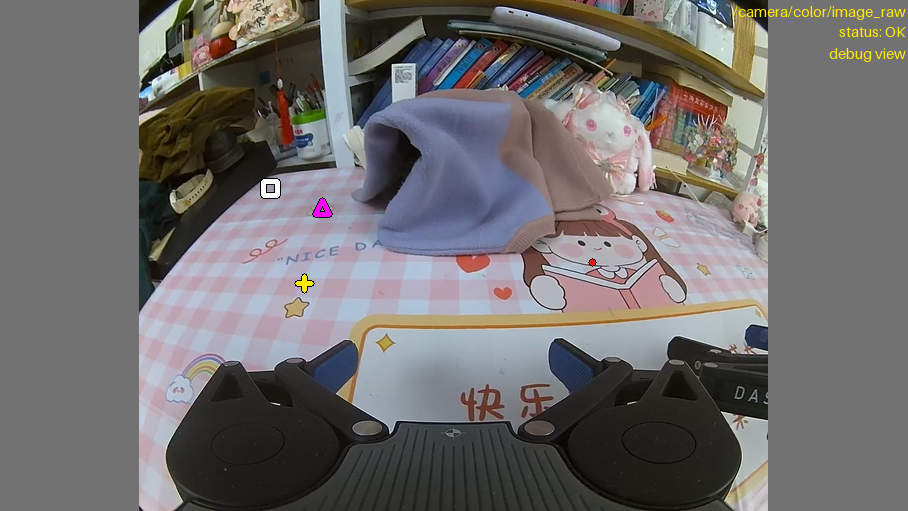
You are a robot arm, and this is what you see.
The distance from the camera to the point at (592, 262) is 29.5 cm.
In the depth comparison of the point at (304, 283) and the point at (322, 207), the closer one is the point at (304, 283).
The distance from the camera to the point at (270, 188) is 45.1 cm.
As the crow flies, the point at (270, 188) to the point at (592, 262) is 53.5 cm.
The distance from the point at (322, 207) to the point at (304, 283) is 15.9 cm.
